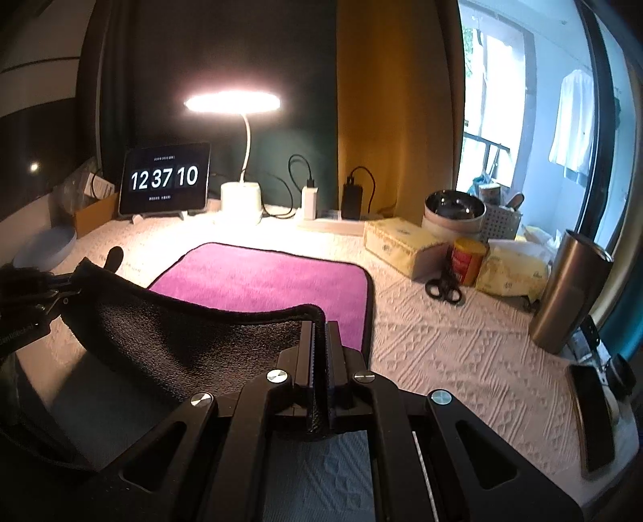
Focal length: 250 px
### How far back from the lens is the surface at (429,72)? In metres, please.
0.333

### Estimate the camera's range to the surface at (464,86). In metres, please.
0.329

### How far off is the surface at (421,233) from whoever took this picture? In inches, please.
15.1

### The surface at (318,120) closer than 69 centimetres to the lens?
Yes.

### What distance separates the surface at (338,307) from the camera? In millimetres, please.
292

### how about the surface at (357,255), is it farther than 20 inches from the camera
No.

